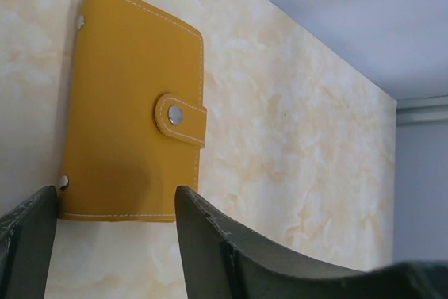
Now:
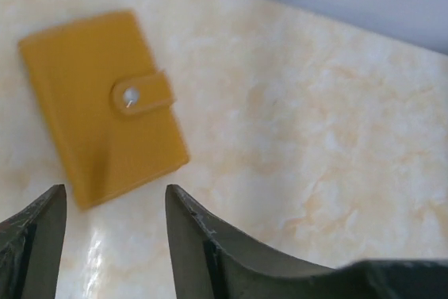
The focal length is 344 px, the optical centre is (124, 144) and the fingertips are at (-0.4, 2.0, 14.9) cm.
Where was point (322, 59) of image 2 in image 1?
[315, 78]
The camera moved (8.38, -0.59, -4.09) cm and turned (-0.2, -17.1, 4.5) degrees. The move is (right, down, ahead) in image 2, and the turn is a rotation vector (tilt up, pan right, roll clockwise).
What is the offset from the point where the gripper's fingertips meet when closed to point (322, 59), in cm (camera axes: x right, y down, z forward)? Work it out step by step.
Match in image 1: (315, 78)
Lens distortion: small
Without the rotation = (315, 78) rotated by (0.2, 17.1, -4.5) degrees = (474, 36)
Disparity in x = 474 - 322 = 152 px
Pixels from centre = 474 - 124 = 350 px
Depth = (focal length × move right - pixels from centre × move ahead) / disparity = (344 × 8.38 - 350 × (-4.09)) / 152 = (2882.72 - (-1431.5)) / 152 = 4314.22 / 152 = 28.4 cm
Right of the camera ≈ 16.5 cm
Down from the camera ≈ -7.1 cm
Offset = (right, down, depth) - fingertips = (16.5, -7.1, 28.4) - (-0.4, 2.0, 14.9) = (16.9, -9.1, 13.5) cm
Would closing now pinch that exact spot? no
